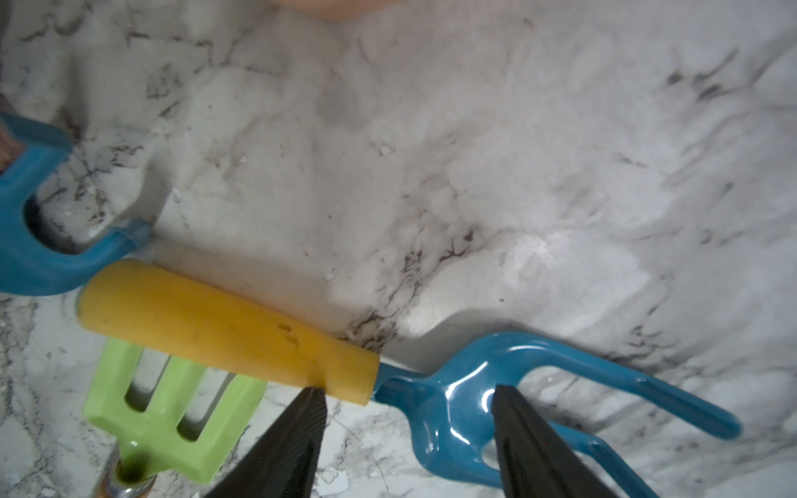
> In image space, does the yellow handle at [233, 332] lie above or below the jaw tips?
Above.
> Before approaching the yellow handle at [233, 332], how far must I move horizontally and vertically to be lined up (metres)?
Left by 0.058 m, up by 0.020 m.
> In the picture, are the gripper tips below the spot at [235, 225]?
Yes.
